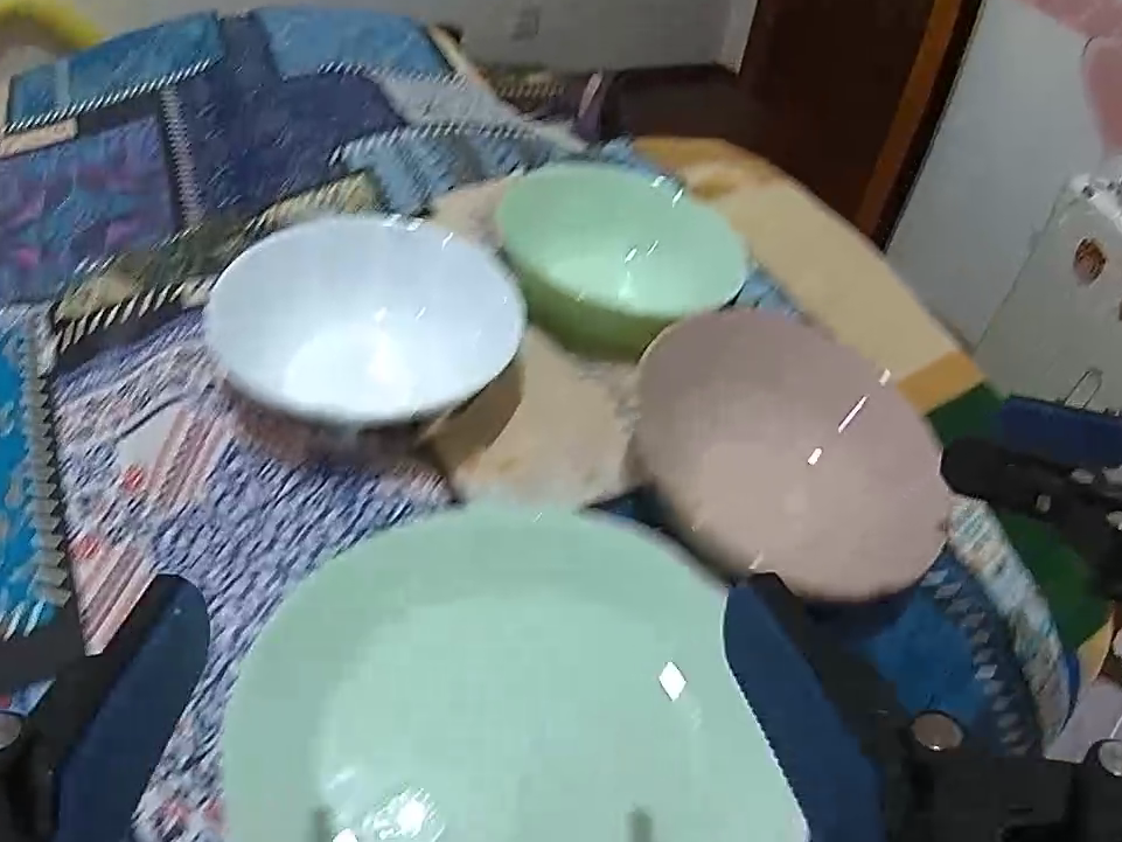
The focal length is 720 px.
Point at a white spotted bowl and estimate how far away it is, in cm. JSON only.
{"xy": [369, 336], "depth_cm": 37.2}
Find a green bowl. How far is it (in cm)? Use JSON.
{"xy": [620, 255], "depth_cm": 44.4}
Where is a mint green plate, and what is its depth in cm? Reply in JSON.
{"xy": [515, 780], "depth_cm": 21.7}
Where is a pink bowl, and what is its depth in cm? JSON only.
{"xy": [789, 459], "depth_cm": 33.2}
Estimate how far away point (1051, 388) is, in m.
0.710
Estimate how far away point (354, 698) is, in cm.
22.8
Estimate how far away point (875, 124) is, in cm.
172.9
